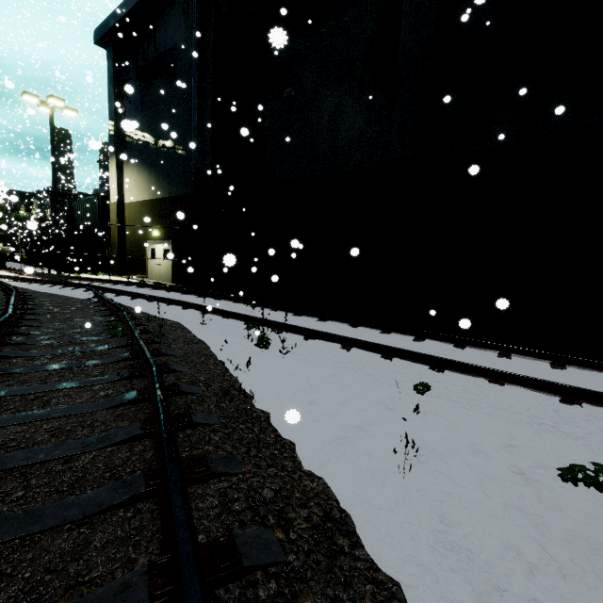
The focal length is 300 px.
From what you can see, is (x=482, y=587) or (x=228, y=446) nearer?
(x=482, y=587)

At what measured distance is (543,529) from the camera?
214 centimetres

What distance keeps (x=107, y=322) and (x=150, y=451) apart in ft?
18.2

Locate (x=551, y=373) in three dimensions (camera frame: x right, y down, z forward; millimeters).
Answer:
(4359, 1256, 5254)

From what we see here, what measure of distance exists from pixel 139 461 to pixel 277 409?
1580 mm

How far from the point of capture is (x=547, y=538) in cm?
208

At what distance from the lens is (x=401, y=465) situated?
2.73 m

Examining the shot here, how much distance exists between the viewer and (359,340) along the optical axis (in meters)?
5.99

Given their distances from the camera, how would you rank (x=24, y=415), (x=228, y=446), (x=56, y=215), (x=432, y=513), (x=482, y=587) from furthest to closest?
1. (x=56, y=215)
2. (x=24, y=415)
3. (x=228, y=446)
4. (x=432, y=513)
5. (x=482, y=587)

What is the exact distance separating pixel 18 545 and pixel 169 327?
5692 millimetres

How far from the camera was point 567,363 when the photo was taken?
225 inches

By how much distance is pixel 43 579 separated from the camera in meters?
1.54

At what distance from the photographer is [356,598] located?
1.58 metres

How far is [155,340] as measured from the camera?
5586 mm

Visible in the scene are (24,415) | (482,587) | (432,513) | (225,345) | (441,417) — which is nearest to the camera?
(482,587)

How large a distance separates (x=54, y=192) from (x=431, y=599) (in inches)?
937

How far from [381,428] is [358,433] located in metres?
0.30

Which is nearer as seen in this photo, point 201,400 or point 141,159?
point 201,400

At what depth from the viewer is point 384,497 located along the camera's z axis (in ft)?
7.73

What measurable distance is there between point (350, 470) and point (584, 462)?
7.74 feet

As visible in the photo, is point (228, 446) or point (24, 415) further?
point (24, 415)

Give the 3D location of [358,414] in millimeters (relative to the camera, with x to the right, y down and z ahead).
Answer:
(689, 1360, 3643)

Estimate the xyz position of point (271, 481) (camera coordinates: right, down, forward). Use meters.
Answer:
(-0.23, 1.41, 2.36)
